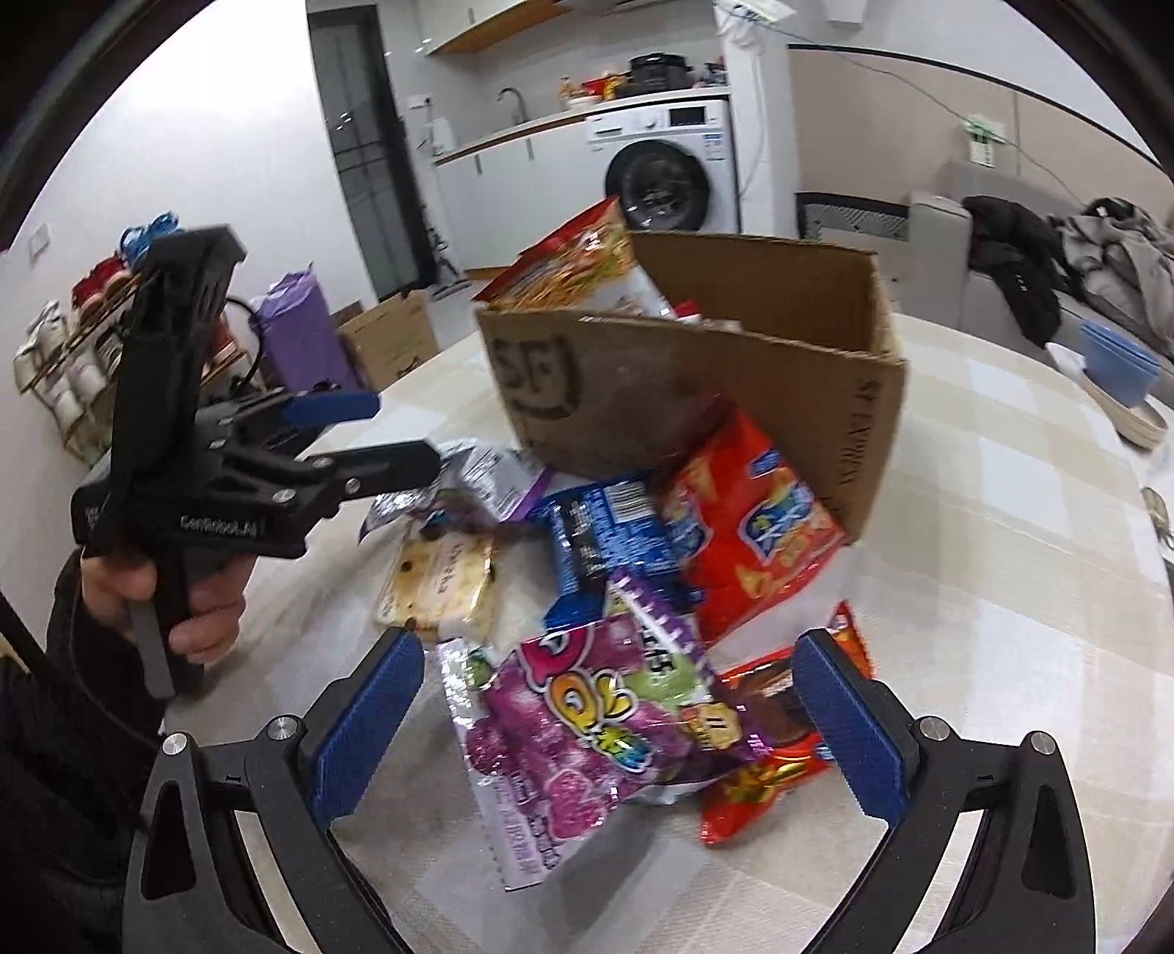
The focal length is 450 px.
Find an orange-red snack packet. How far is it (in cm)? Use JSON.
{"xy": [731, 803], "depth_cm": 11.9}
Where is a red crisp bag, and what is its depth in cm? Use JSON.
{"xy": [752, 531], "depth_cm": 15.9}
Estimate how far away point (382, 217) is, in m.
2.109
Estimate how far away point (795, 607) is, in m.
0.179
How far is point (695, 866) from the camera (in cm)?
11.3
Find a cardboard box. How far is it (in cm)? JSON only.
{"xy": [605, 395], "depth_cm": 20.1}
